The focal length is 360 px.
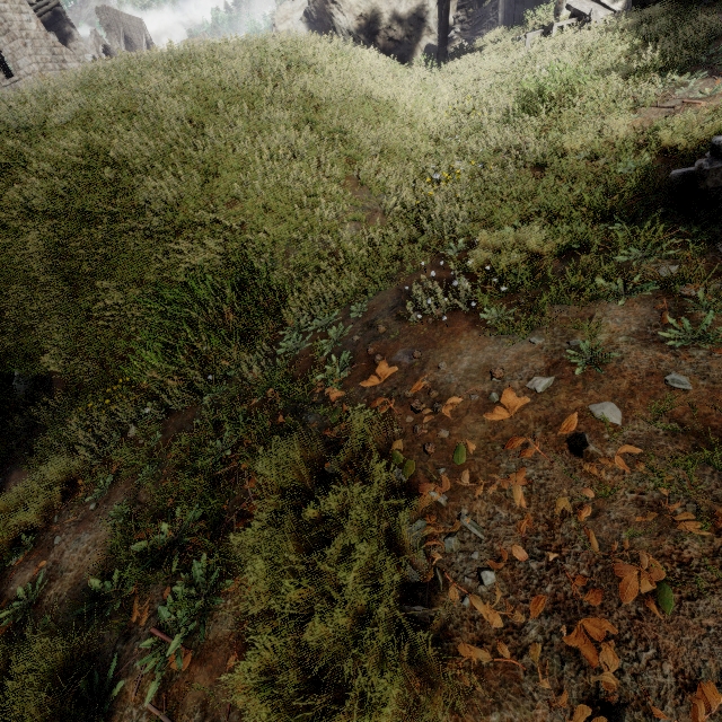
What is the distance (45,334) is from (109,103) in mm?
3000

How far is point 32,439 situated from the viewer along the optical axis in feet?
13.3

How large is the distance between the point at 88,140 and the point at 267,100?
218 centimetres

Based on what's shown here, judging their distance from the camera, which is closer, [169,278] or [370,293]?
[370,293]

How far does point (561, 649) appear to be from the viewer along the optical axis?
1.12 m

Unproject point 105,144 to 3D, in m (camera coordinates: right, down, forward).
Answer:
(-2.88, -2.43, 4.06)

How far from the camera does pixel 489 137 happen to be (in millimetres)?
4539

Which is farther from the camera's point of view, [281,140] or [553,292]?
[281,140]

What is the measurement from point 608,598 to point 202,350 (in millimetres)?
3045

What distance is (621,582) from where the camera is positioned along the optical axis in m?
1.15

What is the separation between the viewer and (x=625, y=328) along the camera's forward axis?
1.83 m

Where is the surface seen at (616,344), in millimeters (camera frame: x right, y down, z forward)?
(1264, -81, 1786)

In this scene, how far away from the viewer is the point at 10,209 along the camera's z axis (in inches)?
174

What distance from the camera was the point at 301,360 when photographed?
2.85 m

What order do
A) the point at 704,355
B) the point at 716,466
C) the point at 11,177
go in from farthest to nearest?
the point at 11,177, the point at 704,355, the point at 716,466

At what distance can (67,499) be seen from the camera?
289 centimetres

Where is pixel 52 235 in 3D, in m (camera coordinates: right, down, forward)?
(-3.61, -1.47, 4.22)

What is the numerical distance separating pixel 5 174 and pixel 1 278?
1.31m

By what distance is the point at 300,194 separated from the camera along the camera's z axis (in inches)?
152

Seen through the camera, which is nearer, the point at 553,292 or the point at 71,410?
the point at 553,292

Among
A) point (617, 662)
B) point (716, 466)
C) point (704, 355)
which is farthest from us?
point (704, 355)

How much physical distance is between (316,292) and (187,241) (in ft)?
5.07

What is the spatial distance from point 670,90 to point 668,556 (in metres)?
4.69
